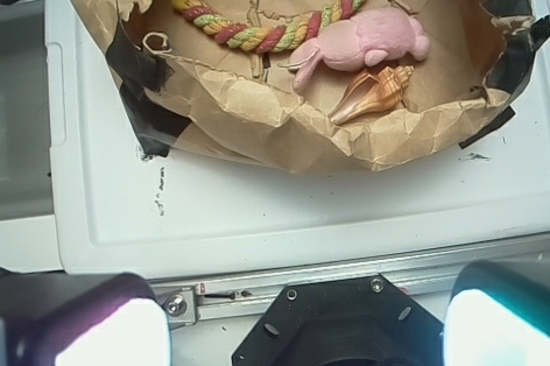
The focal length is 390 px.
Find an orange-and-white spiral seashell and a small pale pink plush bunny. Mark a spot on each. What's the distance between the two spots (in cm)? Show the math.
Orange-and-white spiral seashell: at (374, 93), depth ≈ 27.0 cm
Small pale pink plush bunny: at (364, 41), depth ≈ 25.8 cm
Gap in the image plane ≈ 3.5 cm
Depth gap = 27.0 - 25.8 = 1.2 cm
Distance = √(gap in the image plane² + depth gap²) = √(3.5² + 1.2²) = 3.7 cm
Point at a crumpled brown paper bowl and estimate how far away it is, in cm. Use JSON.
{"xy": [289, 139], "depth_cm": 18.9}
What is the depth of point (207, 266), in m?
0.281
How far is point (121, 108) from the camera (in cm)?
29.2
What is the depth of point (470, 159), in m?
0.285
